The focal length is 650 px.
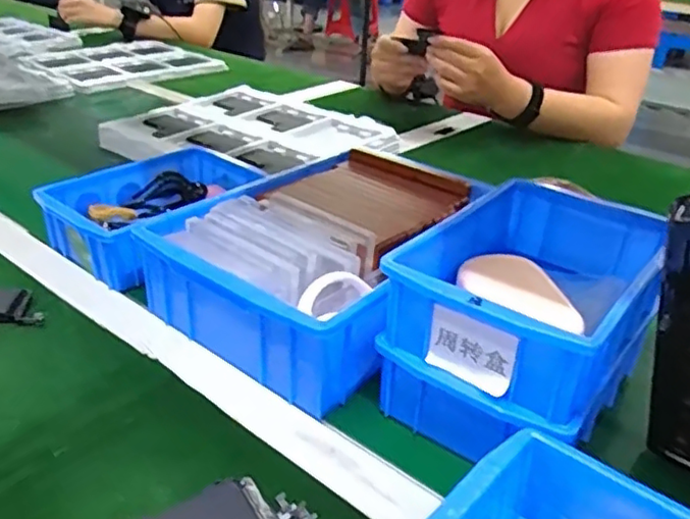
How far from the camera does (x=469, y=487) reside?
31.8cm

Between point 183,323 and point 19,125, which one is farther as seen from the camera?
point 19,125

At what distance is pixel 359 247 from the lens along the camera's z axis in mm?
509

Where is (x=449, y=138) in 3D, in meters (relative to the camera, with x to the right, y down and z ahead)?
(0.161, -0.187, 1.014)

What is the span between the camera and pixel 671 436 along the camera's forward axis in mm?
427

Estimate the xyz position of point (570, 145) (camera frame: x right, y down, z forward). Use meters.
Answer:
(0.343, -0.174, 1.012)

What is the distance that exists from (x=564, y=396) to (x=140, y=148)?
2.233ft

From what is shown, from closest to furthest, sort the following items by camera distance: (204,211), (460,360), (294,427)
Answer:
(460,360) < (294,427) < (204,211)

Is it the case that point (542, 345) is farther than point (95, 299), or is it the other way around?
point (95, 299)

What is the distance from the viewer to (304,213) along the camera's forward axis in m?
0.560

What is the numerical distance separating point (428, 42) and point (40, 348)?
680 millimetres

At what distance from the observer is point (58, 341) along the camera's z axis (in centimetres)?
50.6

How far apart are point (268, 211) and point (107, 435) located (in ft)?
0.736

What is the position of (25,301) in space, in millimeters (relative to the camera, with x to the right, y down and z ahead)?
(-272, 36, 543)

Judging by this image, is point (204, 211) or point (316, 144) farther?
point (316, 144)

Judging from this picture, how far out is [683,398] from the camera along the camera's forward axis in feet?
1.243

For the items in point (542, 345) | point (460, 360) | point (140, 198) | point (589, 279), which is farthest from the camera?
point (140, 198)

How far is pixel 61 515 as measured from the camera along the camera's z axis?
0.359 meters

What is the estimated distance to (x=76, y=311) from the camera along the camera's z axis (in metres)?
0.549

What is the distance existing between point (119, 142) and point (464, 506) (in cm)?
71.9

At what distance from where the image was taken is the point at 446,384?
0.395 m

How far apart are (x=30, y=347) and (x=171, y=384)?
0.128 m

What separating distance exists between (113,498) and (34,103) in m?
0.926
